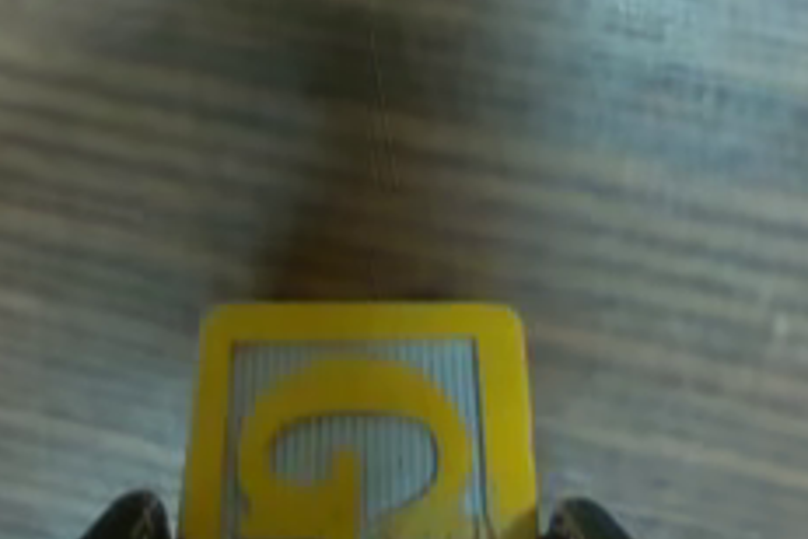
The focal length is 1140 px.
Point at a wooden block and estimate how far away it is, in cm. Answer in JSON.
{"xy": [362, 477], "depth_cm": 9.3}
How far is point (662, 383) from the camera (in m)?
0.127
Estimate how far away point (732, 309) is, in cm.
12.6
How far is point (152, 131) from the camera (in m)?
0.128
